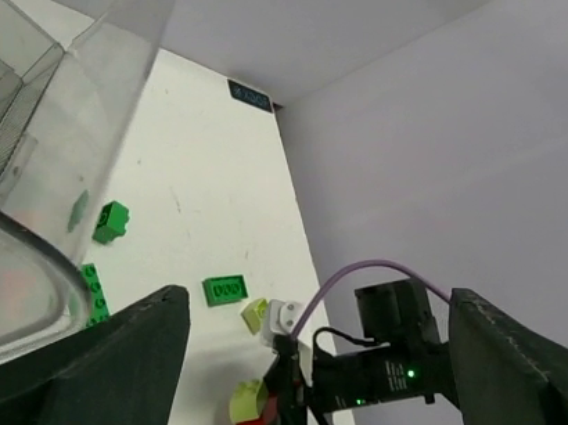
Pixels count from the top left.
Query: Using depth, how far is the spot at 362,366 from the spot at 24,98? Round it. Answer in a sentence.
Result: I get 37 cm.
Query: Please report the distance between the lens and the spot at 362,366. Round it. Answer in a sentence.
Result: The camera is 53 cm from the spot at 362,366.
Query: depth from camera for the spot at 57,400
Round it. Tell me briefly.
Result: Estimated at 9 cm.
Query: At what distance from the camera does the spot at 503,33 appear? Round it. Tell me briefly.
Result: 80 cm from the camera.
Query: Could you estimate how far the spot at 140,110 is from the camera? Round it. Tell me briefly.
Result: About 69 cm.
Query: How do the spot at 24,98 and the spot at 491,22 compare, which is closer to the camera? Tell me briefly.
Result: the spot at 24,98
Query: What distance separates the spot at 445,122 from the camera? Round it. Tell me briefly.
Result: Around 84 cm.
